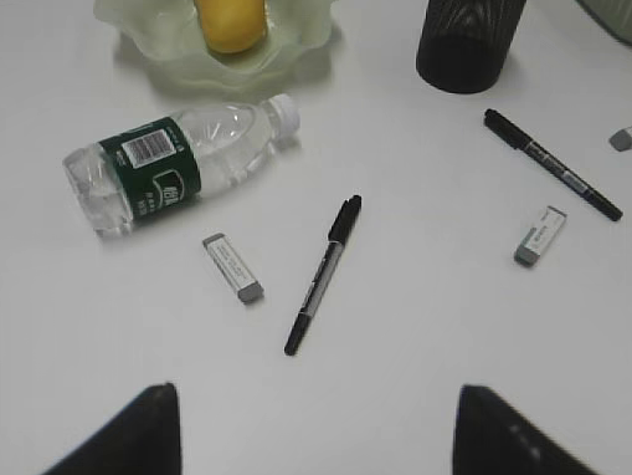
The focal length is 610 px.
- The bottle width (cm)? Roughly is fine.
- approx. 6 centimeters
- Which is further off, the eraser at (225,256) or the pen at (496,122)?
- the pen
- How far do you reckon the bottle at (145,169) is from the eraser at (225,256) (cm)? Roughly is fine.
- approx. 8 centimeters
